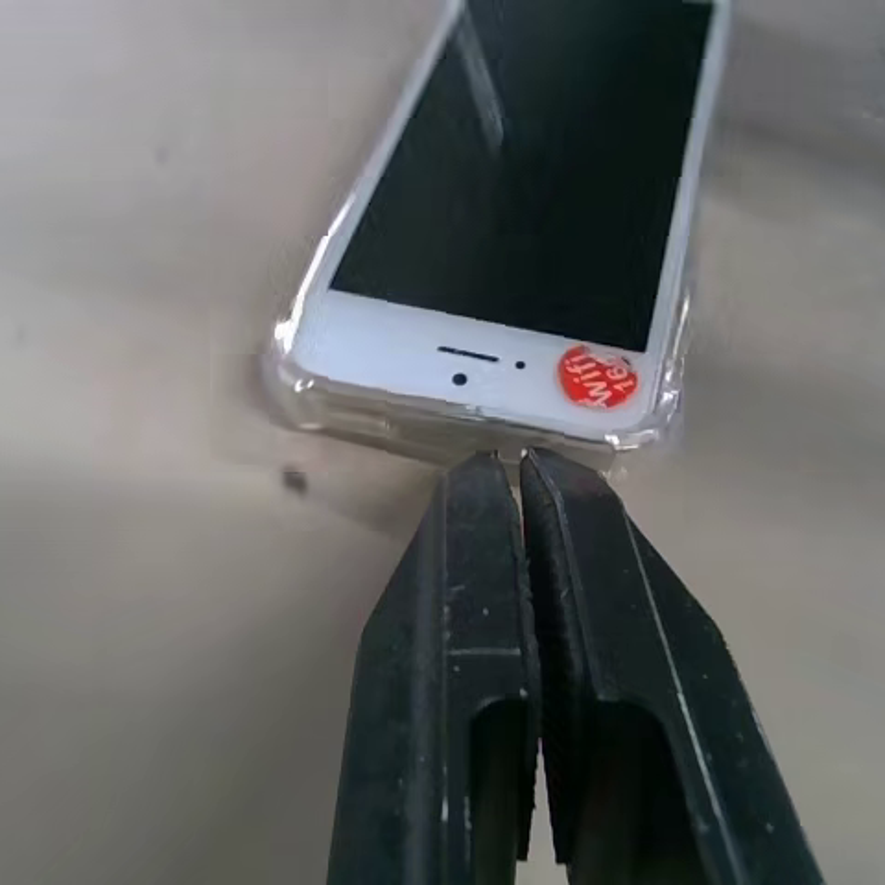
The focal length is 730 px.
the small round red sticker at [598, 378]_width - 1.2 centimetres
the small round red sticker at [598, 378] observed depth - 10.8 centimetres
